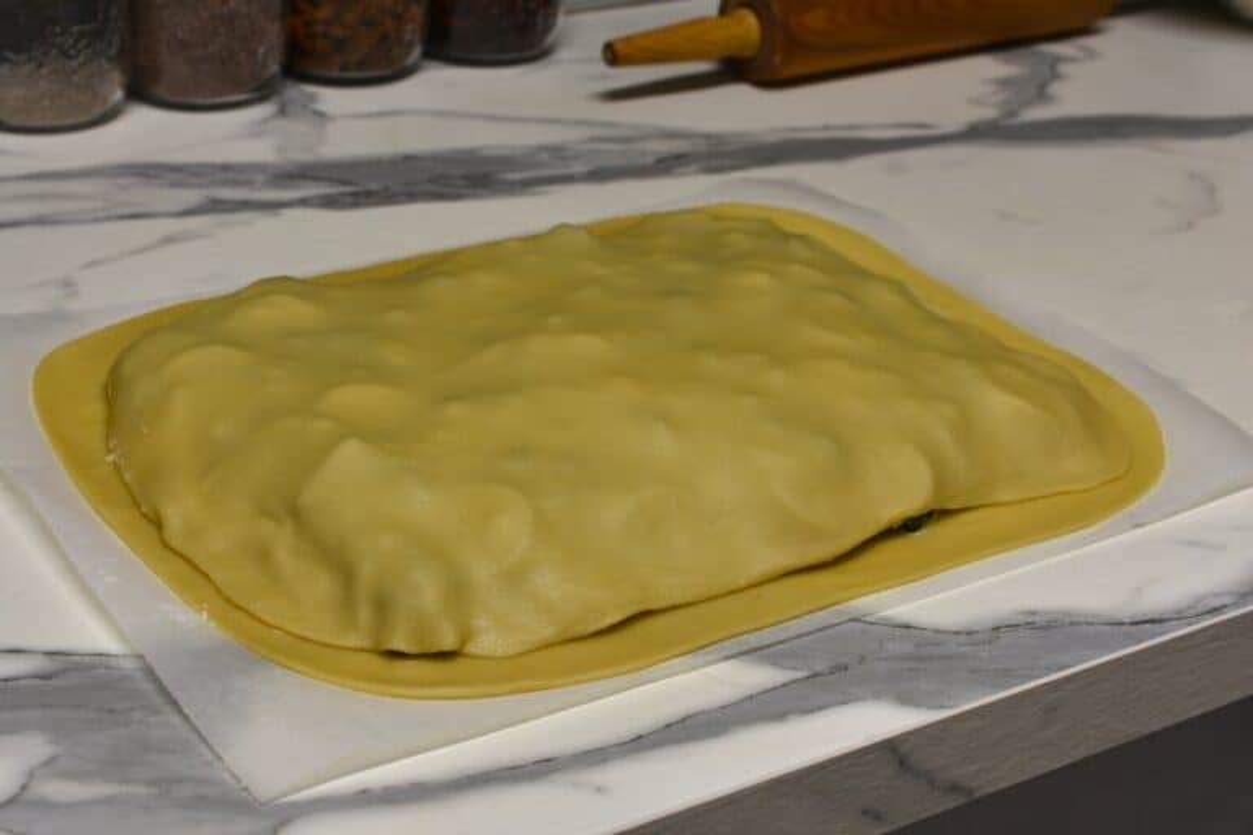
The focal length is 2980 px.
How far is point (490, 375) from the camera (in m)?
1.121
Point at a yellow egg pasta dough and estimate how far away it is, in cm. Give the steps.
Pixel: (581, 442)
Edge pixels: (75, 475), (1152, 418)
Apparent span = √((1152 - 75)² + (475 - 418)²) = 1079 px
Physical span ≈ 39.8 cm
Depth = focal length · physical span / apparent span = 2980 · 39.8 / 1079 = 109.9 cm
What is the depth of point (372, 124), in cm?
147.3
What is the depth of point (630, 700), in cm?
100.8
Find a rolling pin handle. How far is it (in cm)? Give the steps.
Pixel: (689, 41)
Edge pixels: (601, 54), (761, 30)
Apparent span = √((761 - 601)² + (54 - 30)²) = 162 px
Physical span ≈ 8.2 cm
Depth = focal length · physical span / apparent span = 2980 · 8.2 / 162 = 150.8 cm
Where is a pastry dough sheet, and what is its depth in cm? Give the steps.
Pixel: (630, 636)
Edge pixels: (116, 530), (1152, 481)
Apparent span = √((1152 - 116)² + (530 - 481)²) = 1037 px
Physical span ≈ 37.6 cm
Depth = focal length · physical span / apparent span = 2980 · 37.6 / 1037 = 108.1 cm
